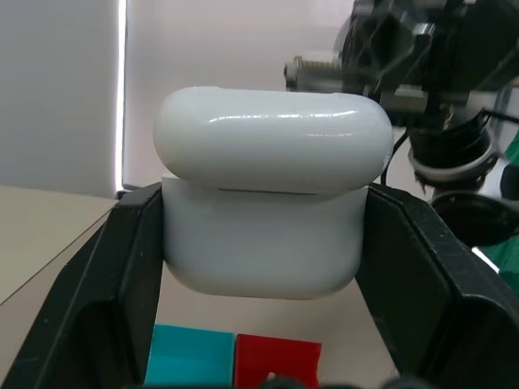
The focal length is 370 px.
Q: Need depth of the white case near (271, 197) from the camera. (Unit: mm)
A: approximately 87mm
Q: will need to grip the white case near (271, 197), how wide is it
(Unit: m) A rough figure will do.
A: approximately 0.05m
